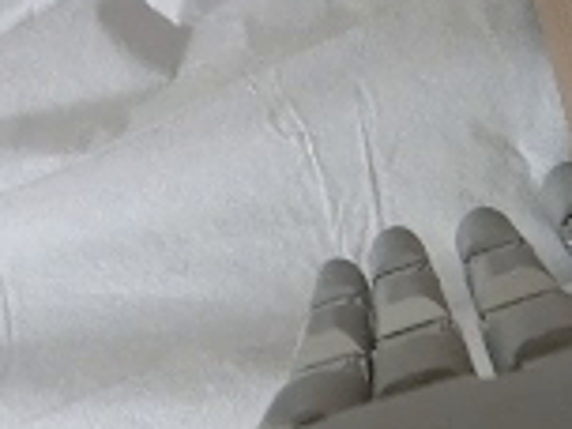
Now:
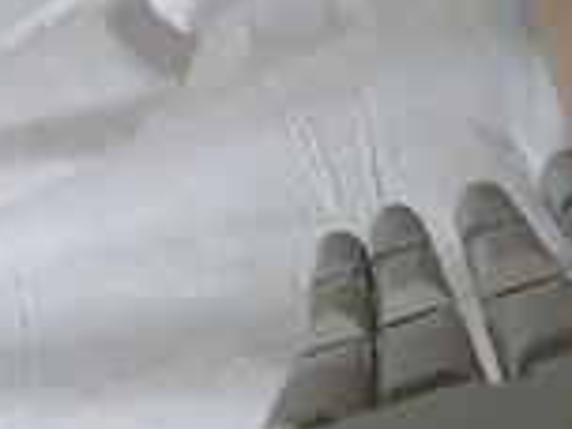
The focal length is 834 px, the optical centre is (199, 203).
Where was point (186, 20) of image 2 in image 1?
[179, 12]
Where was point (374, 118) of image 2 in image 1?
[371, 118]
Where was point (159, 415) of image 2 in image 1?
[144, 421]
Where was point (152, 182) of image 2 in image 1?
[141, 179]
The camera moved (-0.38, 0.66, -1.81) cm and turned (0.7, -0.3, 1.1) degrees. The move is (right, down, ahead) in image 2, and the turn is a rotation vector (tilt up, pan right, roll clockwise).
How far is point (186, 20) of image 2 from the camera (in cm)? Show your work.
Match in image 1: (179, 12)
Lens distortion: small, but non-square pixels can throw off triangulation
Depth: about 59.0 cm
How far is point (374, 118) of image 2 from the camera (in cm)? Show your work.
Match in image 1: (371, 118)
Lens distortion: small, but non-square pixels can throw off triangulation
Depth: about 56.7 cm
